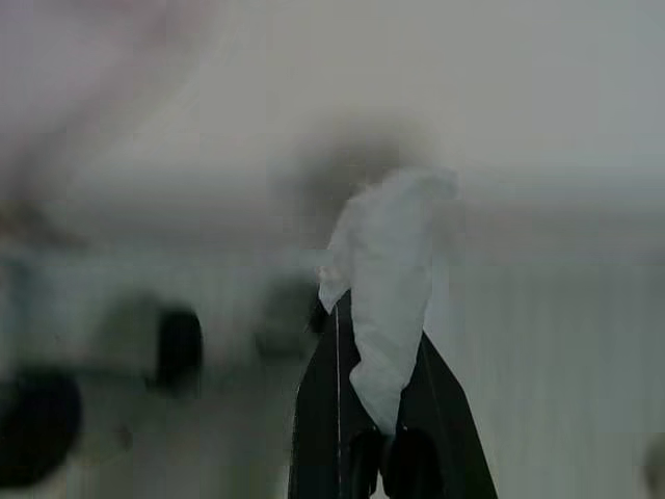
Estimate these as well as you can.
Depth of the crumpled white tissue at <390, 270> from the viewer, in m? 0.076 m
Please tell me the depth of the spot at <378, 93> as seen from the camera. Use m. 0.228 m
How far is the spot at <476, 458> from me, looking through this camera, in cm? 6.4 cm
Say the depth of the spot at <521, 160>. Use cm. 22.5 cm
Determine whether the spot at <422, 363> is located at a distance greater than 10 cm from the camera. No
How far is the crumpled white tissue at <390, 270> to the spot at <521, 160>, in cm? 18.1 cm
